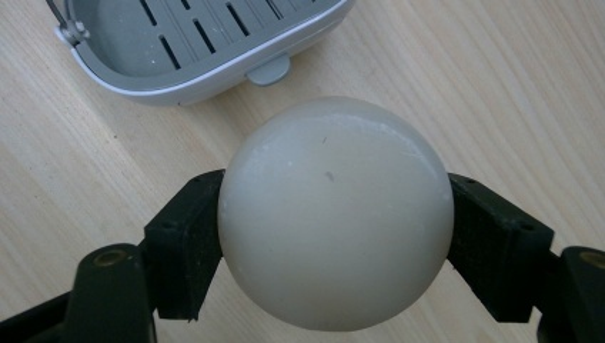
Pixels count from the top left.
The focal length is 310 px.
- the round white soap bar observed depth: 7.6 centimetres
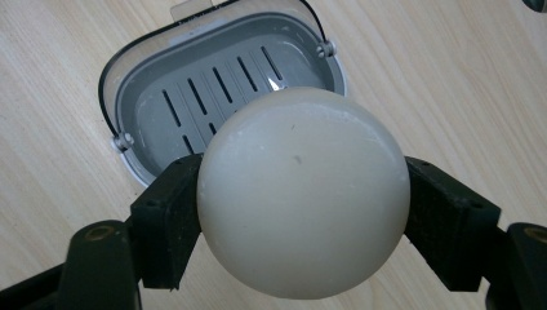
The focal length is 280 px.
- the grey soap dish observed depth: 17.1 centimetres
